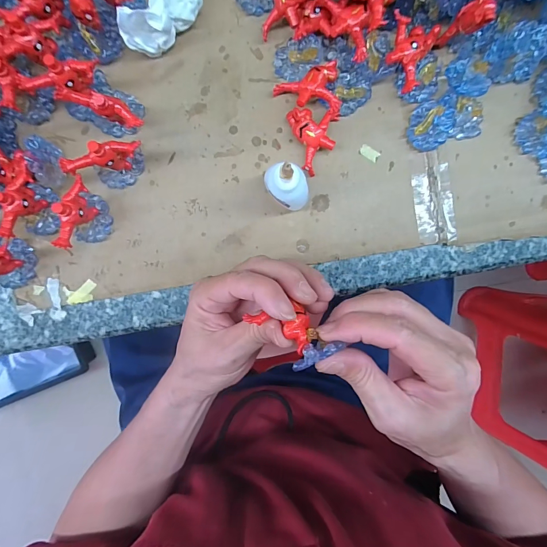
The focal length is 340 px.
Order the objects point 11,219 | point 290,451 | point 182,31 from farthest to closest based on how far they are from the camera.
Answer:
point 290,451
point 182,31
point 11,219

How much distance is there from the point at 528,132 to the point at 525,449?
0.751 meters

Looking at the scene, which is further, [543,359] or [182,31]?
[543,359]

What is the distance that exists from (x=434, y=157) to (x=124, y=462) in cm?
33.7

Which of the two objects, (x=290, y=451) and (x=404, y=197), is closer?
(x=404, y=197)

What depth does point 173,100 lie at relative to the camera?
259mm

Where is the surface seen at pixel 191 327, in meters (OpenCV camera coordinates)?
(-0.053, 0.035, 0.219)

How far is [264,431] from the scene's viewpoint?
1.122 ft

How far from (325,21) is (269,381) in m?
0.347

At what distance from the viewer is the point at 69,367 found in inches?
37.02

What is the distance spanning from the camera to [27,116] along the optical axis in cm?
25.3

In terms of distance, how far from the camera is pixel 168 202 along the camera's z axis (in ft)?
0.866

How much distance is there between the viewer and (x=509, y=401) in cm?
105.1

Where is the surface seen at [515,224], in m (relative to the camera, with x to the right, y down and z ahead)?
(0.187, -0.038, 0.259)

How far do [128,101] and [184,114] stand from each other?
0.137 ft

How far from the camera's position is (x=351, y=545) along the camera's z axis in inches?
7.18

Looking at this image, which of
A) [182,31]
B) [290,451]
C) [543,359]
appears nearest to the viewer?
[182,31]

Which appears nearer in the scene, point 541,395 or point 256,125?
point 256,125

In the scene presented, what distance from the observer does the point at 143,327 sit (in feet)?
0.905

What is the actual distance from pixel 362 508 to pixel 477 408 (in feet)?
2.626

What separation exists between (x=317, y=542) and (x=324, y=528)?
1.0cm

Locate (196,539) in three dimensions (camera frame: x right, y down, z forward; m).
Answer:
(-0.045, 0.157, 0.197)

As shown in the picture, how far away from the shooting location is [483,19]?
8.24 inches
